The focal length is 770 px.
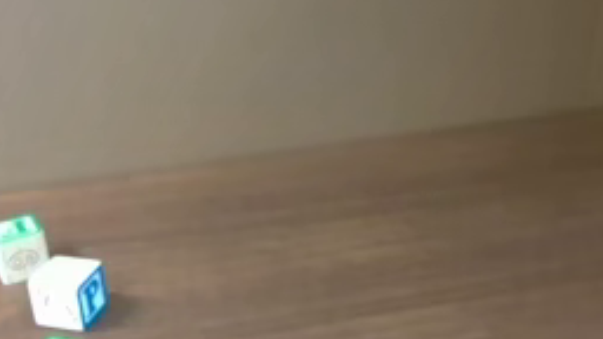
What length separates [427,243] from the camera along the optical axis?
50.5 cm

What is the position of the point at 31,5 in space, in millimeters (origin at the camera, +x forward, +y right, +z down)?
(563, -194, -119)

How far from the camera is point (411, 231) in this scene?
0.52m

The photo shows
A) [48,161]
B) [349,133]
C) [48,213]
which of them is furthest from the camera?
[349,133]

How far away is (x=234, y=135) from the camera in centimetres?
64.3

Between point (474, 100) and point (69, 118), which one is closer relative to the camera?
point (69, 118)

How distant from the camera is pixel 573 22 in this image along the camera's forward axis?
0.69 meters

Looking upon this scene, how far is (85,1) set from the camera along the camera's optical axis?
571 millimetres

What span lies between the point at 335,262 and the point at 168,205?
14.8cm

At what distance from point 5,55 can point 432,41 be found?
0.34 metres

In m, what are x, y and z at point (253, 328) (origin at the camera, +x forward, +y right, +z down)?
(0.429, -0.026, 0.088)

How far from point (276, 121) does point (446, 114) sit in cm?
15.8

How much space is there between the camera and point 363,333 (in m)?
0.42

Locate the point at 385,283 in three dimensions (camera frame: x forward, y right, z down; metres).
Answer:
(0.463, 0.051, 0.069)

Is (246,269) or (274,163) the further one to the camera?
(274,163)

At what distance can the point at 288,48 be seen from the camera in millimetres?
626

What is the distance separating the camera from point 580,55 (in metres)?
0.70

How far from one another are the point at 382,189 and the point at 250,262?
0.449 ft

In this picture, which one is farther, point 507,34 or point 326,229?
point 507,34

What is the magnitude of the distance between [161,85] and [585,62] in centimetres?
39.3

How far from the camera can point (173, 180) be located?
60.8cm

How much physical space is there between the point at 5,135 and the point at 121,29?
0.12m

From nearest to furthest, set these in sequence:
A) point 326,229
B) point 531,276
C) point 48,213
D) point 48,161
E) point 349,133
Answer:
1. point 531,276
2. point 326,229
3. point 48,213
4. point 48,161
5. point 349,133
